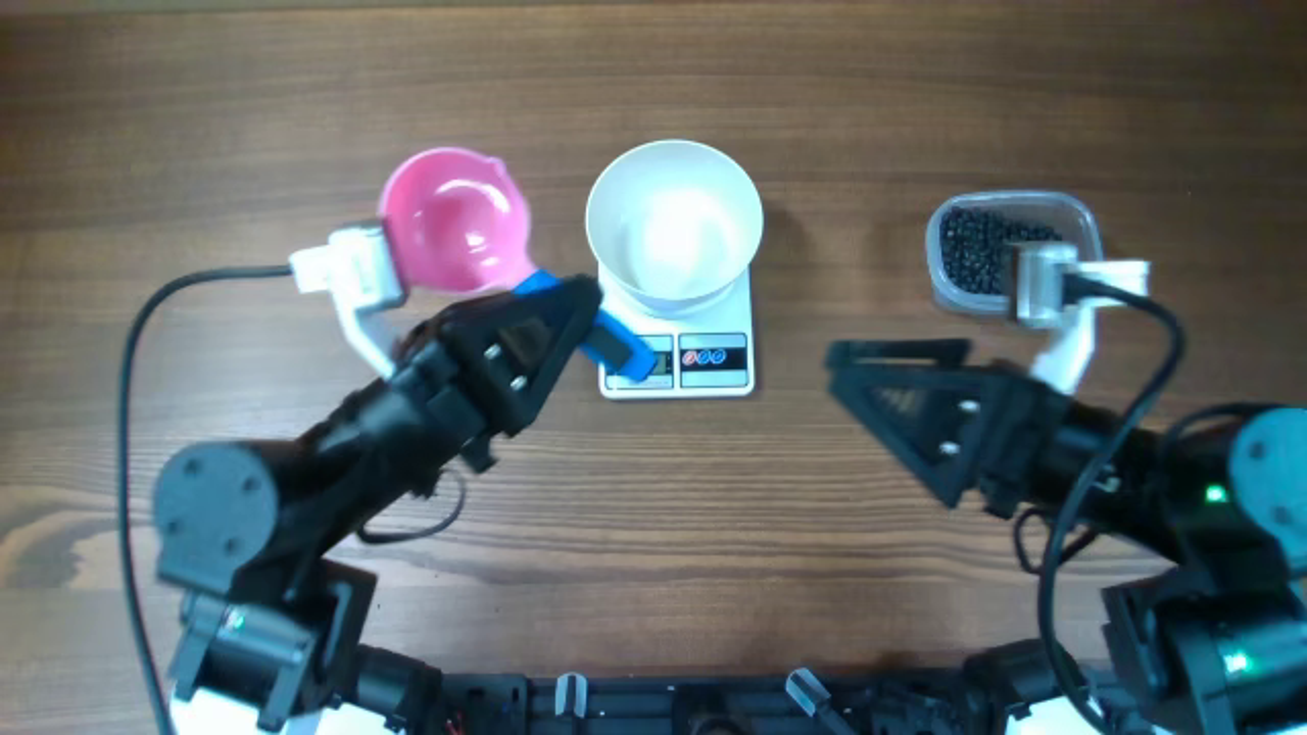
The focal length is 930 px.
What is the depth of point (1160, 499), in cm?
42.3
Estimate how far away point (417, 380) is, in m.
0.429
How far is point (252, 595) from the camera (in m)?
0.409
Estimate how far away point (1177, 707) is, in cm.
43.6
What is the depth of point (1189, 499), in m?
0.401
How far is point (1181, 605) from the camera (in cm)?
43.9
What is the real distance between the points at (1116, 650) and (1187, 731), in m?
0.045
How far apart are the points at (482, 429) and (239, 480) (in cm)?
11.8
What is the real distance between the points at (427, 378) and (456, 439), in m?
0.033
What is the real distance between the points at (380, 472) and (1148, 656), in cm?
37.7
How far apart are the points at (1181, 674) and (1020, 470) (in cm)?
11.9
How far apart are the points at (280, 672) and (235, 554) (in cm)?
9.4
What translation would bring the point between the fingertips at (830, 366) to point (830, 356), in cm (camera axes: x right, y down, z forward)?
0.8, -0.6, 4.3
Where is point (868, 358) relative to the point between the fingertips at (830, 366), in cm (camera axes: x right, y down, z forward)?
2.9, -0.5, 4.0
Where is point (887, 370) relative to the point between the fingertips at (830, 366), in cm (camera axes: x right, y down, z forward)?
1.6, 0.2, -5.4
